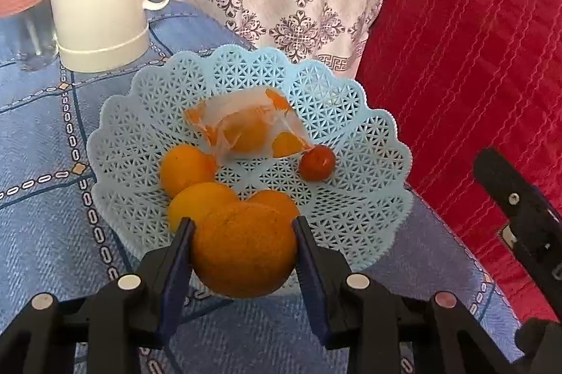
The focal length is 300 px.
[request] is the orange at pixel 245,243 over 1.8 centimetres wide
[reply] Yes
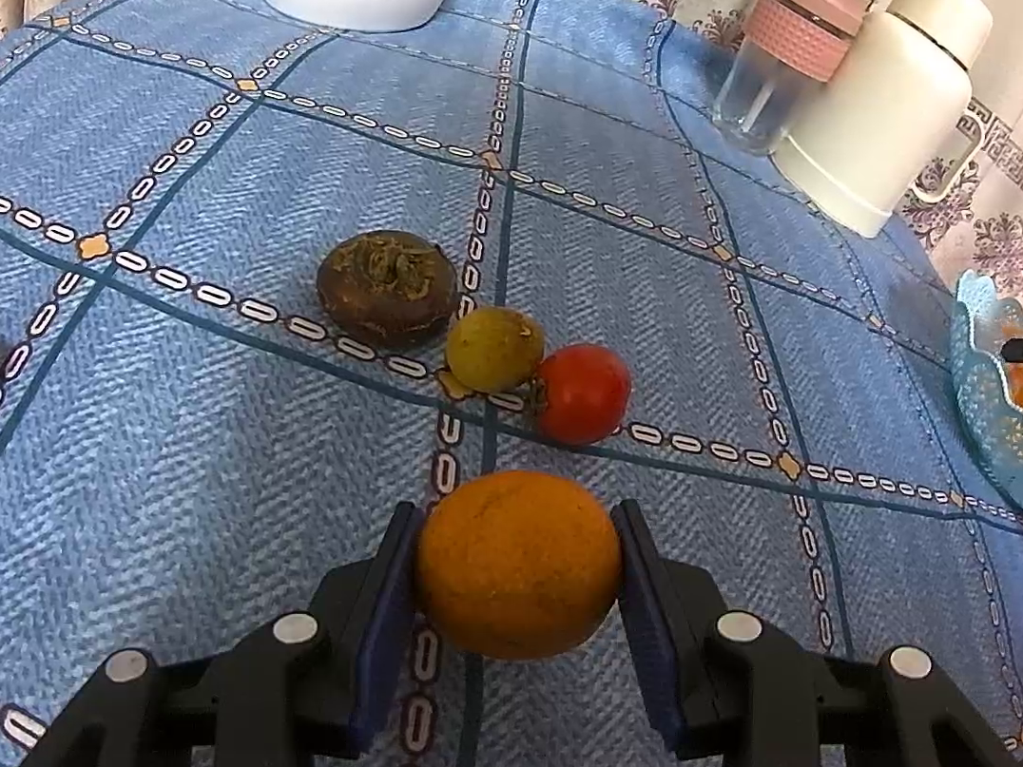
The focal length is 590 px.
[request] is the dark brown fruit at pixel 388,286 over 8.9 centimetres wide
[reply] No
